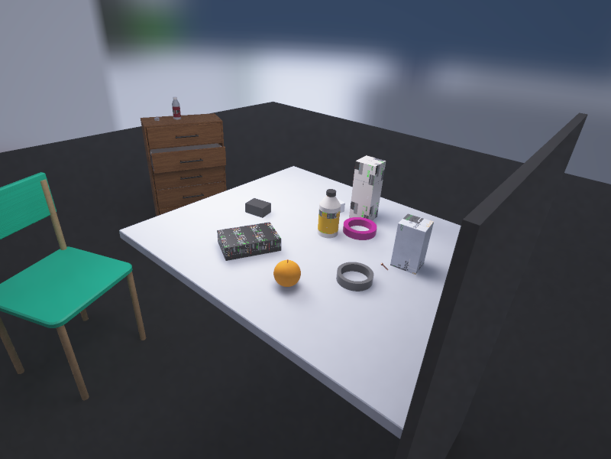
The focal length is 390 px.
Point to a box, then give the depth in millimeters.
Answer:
(366, 187), 1247 millimeters

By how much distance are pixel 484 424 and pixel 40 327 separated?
224.8 cm

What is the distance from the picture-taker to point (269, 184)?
1.545 m

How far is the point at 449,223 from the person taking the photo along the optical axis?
52.48 inches

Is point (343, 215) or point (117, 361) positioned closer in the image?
point (343, 215)

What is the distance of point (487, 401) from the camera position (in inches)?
71.13

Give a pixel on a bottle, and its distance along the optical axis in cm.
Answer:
(329,215), 117.0 cm

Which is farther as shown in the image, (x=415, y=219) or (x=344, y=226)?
(x=344, y=226)

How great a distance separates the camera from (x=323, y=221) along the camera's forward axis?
46.71 inches

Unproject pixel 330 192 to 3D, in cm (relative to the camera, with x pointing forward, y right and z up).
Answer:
(115.6, 7.4, 11.0)

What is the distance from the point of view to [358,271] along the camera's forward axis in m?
1.060

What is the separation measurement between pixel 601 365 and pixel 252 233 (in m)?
2.046

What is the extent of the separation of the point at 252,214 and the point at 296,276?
42.3cm

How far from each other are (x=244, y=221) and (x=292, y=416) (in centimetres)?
94.7

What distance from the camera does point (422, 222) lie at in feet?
3.405

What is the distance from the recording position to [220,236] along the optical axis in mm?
1106

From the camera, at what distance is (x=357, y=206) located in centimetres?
129.5

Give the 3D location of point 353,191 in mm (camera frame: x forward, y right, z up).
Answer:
(1284, 158, 125)

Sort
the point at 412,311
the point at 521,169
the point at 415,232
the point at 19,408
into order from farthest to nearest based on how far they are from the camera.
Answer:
the point at 19,408 → the point at 415,232 → the point at 412,311 → the point at 521,169
